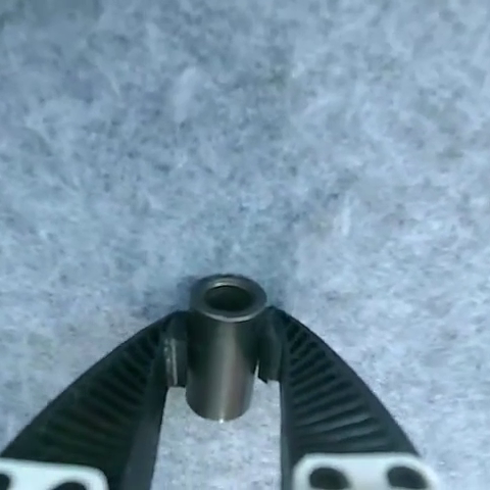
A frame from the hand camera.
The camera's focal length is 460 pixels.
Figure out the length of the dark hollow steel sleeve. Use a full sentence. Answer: Judging from the image, the dark hollow steel sleeve is about 0.038 metres long.
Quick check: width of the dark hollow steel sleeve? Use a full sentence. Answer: A gripper closing on the dark hollow steel sleeve needs an opening of about 0.017 metres.
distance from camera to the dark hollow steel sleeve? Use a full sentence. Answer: The dark hollow steel sleeve is at a depth of 0.113 metres.
